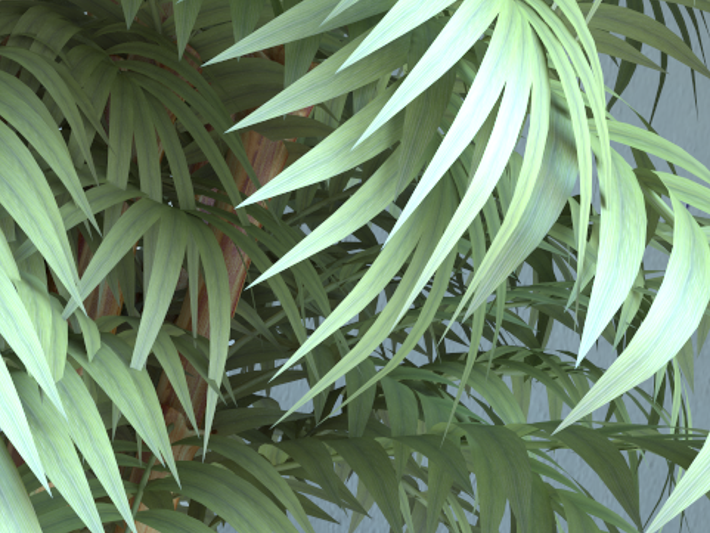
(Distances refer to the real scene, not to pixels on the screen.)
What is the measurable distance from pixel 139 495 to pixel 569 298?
0.21 meters

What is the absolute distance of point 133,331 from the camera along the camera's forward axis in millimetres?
495

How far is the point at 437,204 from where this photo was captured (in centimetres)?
43

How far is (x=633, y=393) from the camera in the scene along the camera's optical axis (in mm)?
1589

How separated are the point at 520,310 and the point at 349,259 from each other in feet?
3.27

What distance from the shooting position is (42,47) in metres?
0.51

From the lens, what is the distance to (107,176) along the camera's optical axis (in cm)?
48

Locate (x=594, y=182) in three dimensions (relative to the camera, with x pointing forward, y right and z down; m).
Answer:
(1.62, 0.29, -0.10)

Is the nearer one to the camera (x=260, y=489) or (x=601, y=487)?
(x=260, y=489)

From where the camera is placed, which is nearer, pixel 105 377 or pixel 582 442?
pixel 105 377

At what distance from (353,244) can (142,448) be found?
0.20 m

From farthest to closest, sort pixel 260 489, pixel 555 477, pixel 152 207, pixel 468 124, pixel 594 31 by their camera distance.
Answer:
1. pixel 594 31
2. pixel 555 477
3. pixel 260 489
4. pixel 152 207
5. pixel 468 124

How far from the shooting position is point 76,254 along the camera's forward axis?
1.61 ft

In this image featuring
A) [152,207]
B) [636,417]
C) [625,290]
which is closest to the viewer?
[625,290]

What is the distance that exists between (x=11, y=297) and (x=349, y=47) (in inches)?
5.1

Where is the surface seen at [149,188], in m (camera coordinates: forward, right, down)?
(0.48, -0.08, -0.03)

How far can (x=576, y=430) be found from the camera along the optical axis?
488 mm

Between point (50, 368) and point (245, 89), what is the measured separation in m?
0.23

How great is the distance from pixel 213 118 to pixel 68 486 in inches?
7.8

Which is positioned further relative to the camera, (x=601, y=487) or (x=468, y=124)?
(x=601, y=487)

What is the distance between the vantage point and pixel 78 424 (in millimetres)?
387

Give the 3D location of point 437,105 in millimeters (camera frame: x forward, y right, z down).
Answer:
(414, 26, -51)

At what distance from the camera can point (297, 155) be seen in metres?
0.61
